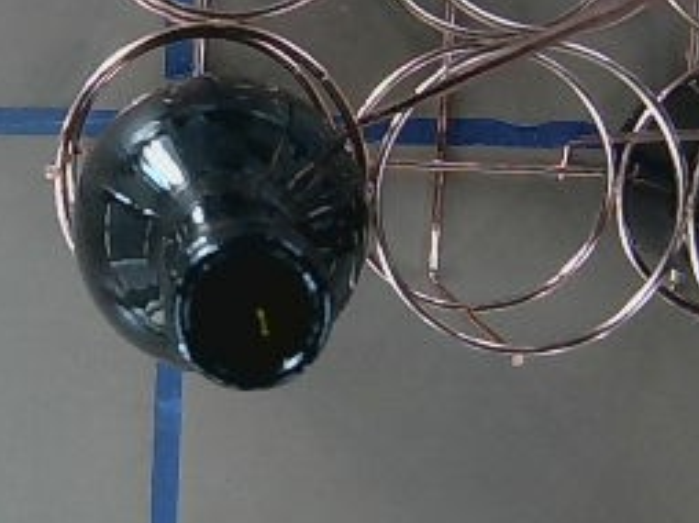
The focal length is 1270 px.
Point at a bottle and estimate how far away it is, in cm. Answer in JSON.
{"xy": [265, 276], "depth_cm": 20.4}
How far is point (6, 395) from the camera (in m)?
0.469
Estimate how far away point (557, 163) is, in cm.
45.6
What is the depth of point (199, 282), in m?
0.204
